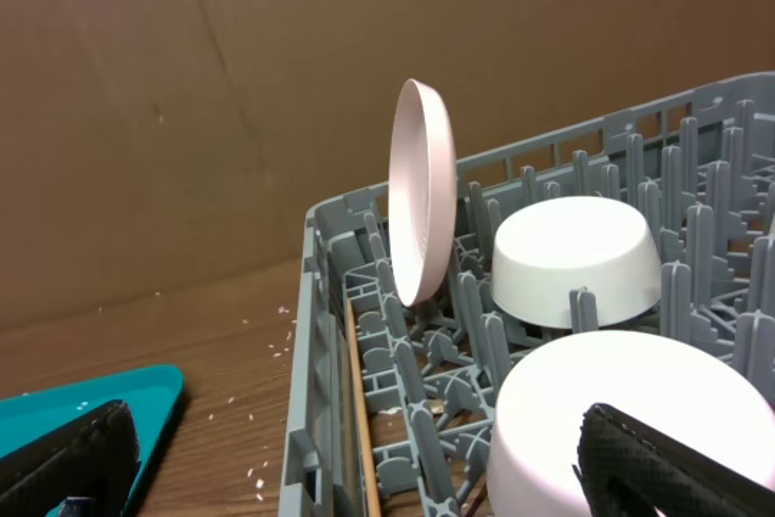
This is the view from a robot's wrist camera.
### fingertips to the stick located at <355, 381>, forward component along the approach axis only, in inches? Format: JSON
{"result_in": 8.1}

